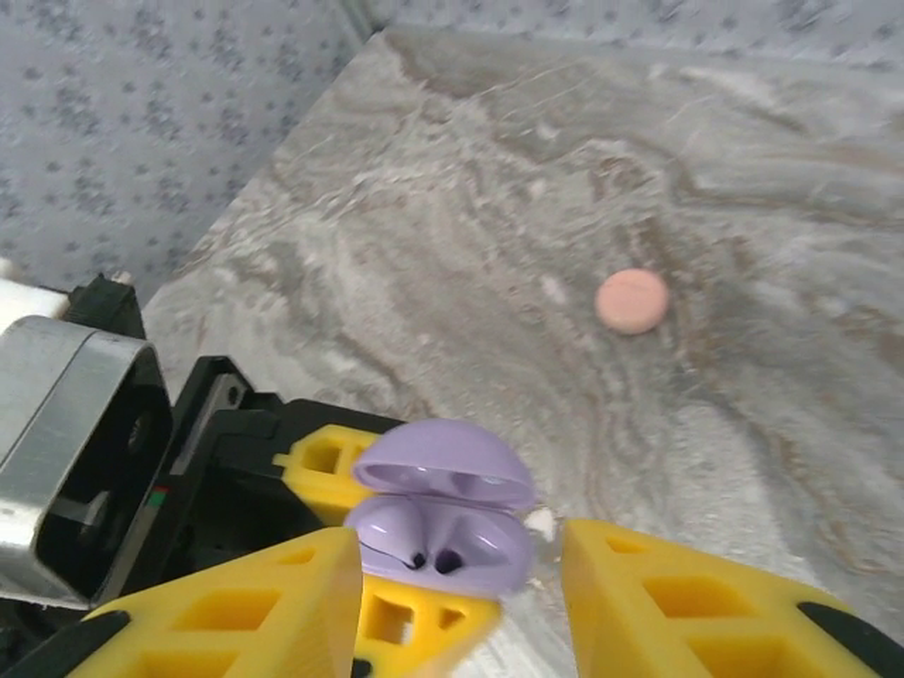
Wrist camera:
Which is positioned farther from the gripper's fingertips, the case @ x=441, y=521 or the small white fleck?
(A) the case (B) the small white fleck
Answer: B
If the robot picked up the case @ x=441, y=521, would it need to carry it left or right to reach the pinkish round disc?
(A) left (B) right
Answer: B
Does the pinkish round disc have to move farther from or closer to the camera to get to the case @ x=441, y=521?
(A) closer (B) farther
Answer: A
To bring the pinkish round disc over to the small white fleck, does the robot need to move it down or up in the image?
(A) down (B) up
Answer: A
